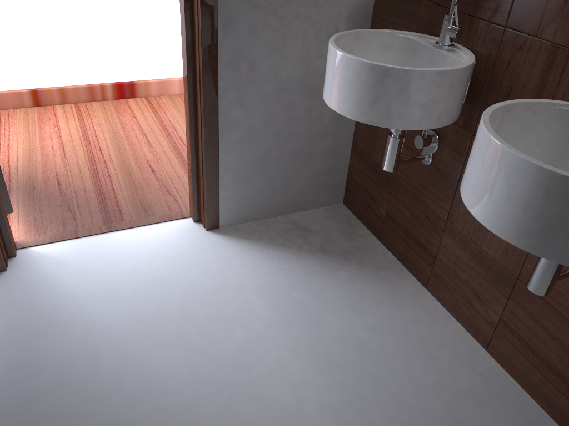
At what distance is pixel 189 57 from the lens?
1.73 metres

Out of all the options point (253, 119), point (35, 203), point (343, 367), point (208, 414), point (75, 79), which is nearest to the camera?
point (208, 414)

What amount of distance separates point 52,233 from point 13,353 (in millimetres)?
609

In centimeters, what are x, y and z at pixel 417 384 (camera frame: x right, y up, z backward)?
(40, -52, -149)

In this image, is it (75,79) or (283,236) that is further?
(75,79)

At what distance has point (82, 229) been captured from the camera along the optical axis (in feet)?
6.62

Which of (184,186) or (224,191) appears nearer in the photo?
(224,191)

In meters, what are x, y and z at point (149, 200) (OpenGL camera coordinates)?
(-0.61, 0.06, -2.23)

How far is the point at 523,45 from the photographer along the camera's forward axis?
129 cm

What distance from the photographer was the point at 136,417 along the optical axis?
1.34 metres

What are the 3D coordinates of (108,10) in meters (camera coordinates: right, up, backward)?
(-1.04, 1.20, -2.91)

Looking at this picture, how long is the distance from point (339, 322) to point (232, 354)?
0.38 m

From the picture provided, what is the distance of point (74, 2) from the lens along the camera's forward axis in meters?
2.82

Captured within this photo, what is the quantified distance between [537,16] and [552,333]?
0.85m

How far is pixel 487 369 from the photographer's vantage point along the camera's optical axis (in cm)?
156

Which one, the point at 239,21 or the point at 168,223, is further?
the point at 168,223

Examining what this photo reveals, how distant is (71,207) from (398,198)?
1389mm

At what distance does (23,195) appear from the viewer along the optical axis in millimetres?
2197

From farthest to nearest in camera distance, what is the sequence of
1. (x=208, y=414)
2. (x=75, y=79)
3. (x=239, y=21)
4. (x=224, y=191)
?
(x=75, y=79) → (x=224, y=191) → (x=239, y=21) → (x=208, y=414)

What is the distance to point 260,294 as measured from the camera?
1778mm

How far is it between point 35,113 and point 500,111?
271 centimetres

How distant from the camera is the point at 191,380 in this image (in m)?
1.46

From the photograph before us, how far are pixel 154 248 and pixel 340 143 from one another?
35.2 inches
